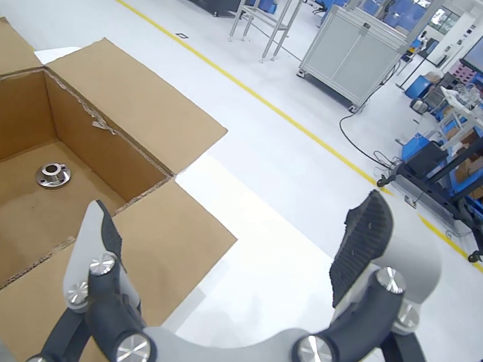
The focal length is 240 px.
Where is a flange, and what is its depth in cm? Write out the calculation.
Pixel: (53, 176)
Opposite edges: (53, 162), (53, 189)
Size in the image = 189 - 162 = 27 px
Actual size: about 5.0 cm
Distance from the camera = focal length * actual size / size in the image = 240 * 5.0 / 27 = 44.4 cm
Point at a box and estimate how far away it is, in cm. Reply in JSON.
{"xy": [87, 98], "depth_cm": 36.5}
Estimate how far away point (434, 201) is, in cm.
229.8
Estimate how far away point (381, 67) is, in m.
2.630
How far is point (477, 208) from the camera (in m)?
2.303
